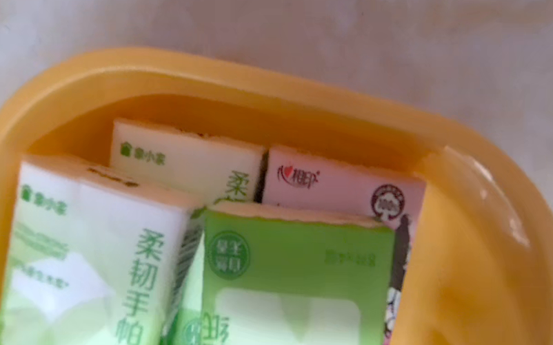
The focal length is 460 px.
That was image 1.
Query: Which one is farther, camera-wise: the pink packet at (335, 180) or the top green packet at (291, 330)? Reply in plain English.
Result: The pink packet, it's more distant.
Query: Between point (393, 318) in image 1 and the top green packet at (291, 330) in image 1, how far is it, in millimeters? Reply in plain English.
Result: Around 48 mm, point to point.
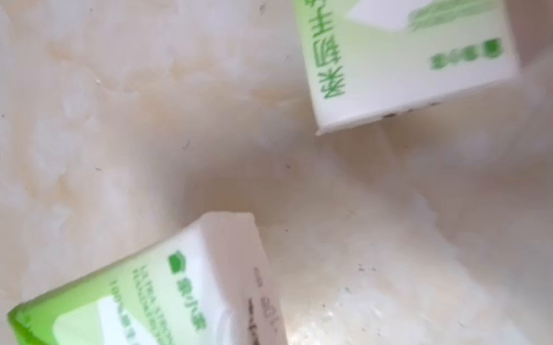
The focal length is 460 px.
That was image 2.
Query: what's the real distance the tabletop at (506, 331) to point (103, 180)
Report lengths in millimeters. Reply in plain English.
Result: They're about 154 mm apart.
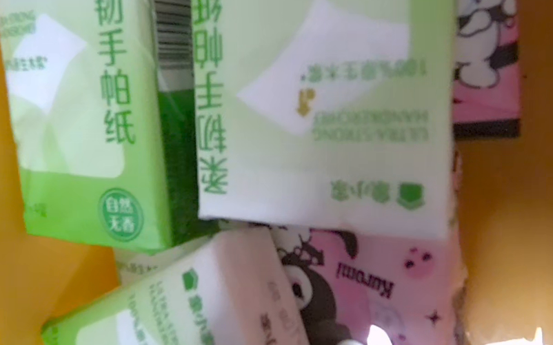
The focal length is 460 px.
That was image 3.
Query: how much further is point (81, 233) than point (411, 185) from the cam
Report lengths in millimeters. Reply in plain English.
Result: Point (81, 233) is 31 mm farther back.
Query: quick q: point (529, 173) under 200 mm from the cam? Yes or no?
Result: Yes.
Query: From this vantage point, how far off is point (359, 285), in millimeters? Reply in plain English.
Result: It's roughly 120 mm from the lens.
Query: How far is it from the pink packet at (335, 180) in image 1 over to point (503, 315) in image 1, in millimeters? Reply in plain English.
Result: Roughly 61 mm in a straight line.
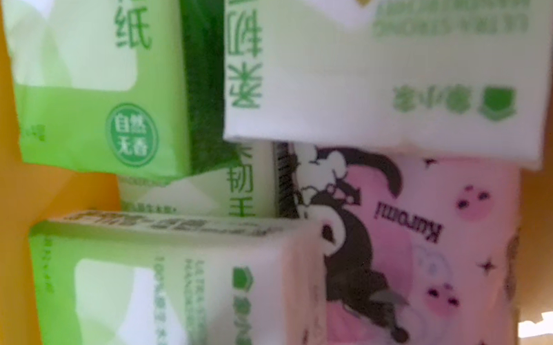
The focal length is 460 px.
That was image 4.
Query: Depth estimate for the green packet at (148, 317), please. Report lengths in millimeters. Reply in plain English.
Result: Depth: 101 mm.
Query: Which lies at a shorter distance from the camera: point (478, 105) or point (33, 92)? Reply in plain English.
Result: Going with point (478, 105).
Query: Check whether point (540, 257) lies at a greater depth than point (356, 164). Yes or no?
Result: Yes.
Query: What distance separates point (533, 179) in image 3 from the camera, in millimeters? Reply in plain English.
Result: Approximately 132 mm.
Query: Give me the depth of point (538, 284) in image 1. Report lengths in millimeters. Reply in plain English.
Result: That's 130 mm.
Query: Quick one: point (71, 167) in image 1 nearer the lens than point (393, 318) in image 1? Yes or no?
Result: Yes.
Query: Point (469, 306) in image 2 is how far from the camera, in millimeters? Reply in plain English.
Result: 148 mm, roughly.
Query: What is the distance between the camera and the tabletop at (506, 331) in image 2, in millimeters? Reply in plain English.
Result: Around 146 mm.
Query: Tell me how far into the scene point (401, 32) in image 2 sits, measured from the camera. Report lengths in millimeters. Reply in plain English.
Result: Depth: 123 mm.
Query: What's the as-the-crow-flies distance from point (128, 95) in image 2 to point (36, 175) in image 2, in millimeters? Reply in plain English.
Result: 61 mm
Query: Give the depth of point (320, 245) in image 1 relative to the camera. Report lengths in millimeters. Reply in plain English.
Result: Its depth is about 127 mm.
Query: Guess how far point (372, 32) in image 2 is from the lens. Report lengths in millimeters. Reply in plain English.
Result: About 125 mm from the camera.
